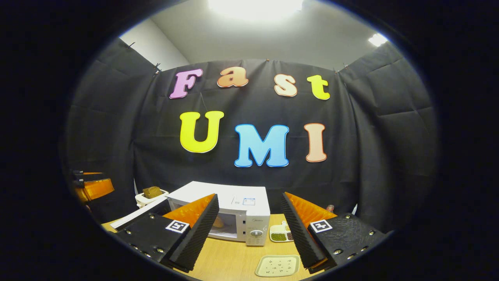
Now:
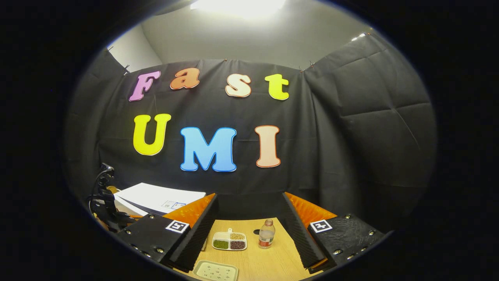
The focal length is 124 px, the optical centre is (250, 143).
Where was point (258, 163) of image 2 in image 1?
[307, 158]
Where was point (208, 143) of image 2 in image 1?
[263, 140]
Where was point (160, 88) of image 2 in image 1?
[205, 86]
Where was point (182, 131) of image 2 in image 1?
[237, 128]
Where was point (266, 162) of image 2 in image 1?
[315, 157]
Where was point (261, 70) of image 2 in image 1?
[301, 71]
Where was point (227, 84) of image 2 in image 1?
[275, 84]
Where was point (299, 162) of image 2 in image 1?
[341, 157]
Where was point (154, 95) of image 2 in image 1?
[200, 93]
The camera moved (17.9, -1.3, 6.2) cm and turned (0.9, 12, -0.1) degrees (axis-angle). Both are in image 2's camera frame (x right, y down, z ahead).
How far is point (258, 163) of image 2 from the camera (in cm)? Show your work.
In image 1: (307, 158)
Lens distortion: too large to triangulate
Depth: about 79.2 cm
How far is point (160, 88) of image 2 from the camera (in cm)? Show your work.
In image 1: (205, 86)
Lens distortion: too large to triangulate
Depth: about 66.1 cm
